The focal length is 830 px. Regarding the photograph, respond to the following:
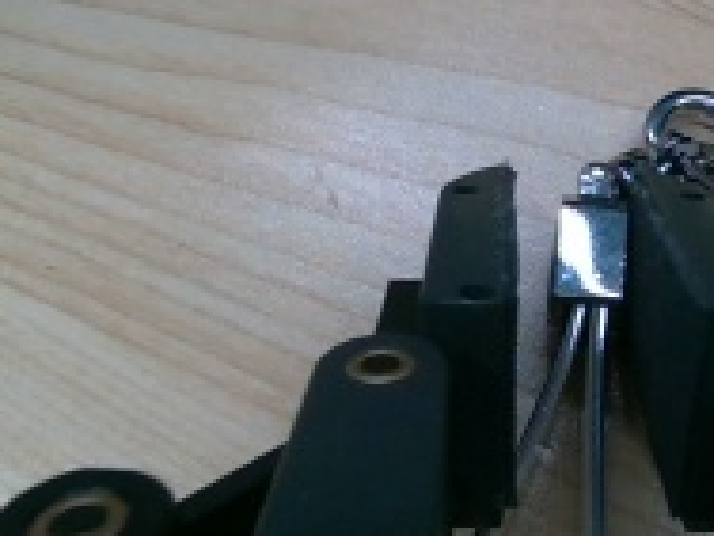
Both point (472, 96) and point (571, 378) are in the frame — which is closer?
point (571, 378)

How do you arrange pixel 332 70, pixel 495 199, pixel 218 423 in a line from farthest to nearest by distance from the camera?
pixel 332 70 > pixel 218 423 > pixel 495 199

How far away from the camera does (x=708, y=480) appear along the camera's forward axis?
7.2 cm

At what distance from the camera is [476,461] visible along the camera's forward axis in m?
0.077

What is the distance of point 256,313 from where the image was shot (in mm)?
117

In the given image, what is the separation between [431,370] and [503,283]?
0.037ft

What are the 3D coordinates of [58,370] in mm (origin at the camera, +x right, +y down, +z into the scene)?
(-39, 13, 119)

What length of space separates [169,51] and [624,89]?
7.3 cm

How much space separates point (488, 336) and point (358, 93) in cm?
6.7

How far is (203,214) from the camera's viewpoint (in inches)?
4.92

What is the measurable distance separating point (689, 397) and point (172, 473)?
0.220 feet

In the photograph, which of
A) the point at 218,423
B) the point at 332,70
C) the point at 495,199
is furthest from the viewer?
the point at 332,70

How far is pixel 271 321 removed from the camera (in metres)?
0.117

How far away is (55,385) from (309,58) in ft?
0.197

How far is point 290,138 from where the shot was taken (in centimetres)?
12.8

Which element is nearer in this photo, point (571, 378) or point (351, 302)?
point (571, 378)

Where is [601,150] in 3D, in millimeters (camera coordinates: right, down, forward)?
(36, -17, 118)

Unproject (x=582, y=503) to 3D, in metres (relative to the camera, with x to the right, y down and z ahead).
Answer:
(0.027, 0.028, 0.098)

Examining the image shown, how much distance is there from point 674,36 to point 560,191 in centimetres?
3.6

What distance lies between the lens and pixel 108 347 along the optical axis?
0.390 ft

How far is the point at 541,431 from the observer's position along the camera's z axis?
8.9 cm

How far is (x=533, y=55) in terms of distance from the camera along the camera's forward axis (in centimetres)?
12.7

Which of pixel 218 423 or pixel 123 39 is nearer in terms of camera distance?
pixel 218 423
